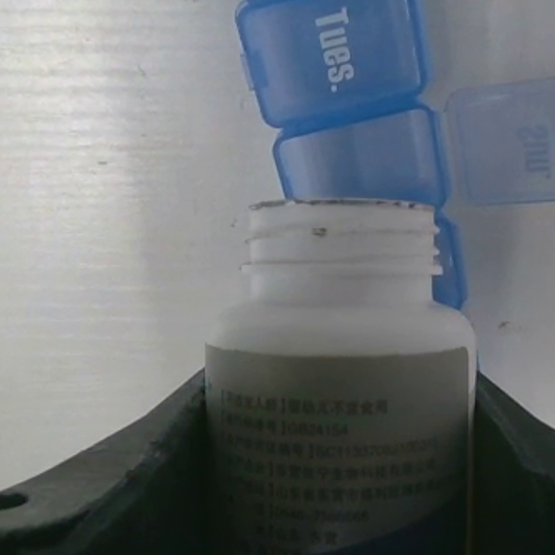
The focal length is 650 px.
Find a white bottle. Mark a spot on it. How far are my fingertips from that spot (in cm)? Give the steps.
Where the fingertips would meet: at (342, 378), depth: about 14.9 cm
White bottle: at (340, 375), depth: about 10.0 cm
Ahead = object depth - fingertip depth = 10.0 - 14.9 = -4.9 cm
Right of the fingertips: about 0.0 cm
Down from the fingertips: about -0.6 cm
Straight-line distance = sqrt(ahead^2 + right^2 + down^2) = sqrt((-4.9)^2 + 0.0^2 + (-0.6)^2) = 4.9 cm
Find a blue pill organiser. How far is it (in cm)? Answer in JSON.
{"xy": [330, 20], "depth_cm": 13.7}
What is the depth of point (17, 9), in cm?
15.4
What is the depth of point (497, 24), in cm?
16.0
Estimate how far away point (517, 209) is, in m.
0.182
